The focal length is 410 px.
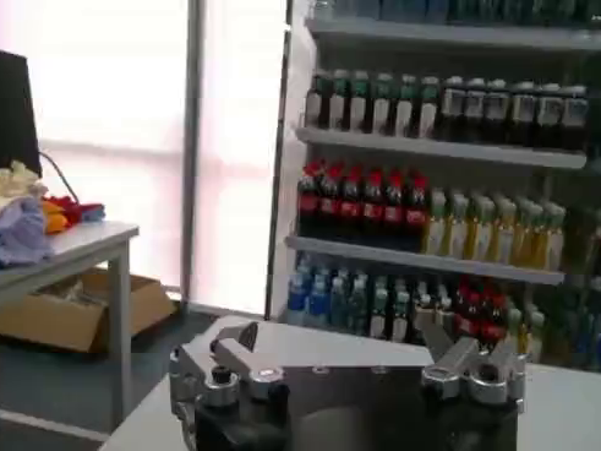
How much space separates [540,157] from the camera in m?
1.17

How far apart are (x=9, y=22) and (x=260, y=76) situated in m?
1.36

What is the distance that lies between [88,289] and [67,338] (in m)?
0.40

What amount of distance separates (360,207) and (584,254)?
671mm

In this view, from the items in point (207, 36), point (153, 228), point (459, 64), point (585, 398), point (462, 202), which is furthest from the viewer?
point (153, 228)

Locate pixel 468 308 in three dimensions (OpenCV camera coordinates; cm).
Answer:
(54.5, 26.8, 128.1)

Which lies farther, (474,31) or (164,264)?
(164,264)

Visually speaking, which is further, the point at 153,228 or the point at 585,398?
the point at 153,228

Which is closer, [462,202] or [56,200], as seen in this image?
[56,200]

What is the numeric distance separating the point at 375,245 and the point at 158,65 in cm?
148.1

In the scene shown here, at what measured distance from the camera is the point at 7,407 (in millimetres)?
1536

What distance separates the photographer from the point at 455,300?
133.0cm

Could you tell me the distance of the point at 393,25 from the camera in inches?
48.98

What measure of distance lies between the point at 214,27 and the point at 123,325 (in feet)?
4.84

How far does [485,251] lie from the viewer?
4.121 feet

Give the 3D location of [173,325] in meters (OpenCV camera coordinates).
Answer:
(-0.672, 0.529, 2.160)

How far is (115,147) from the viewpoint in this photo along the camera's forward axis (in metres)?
2.18

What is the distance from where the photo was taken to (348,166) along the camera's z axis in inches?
59.79

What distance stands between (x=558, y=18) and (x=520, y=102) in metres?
0.28

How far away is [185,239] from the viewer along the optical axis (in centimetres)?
213.0

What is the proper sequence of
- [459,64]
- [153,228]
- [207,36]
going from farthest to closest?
[153,228] > [207,36] > [459,64]

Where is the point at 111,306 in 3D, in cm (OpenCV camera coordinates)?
(-50.9, 22.1, 110.9)

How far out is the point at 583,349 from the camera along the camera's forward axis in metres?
1.11
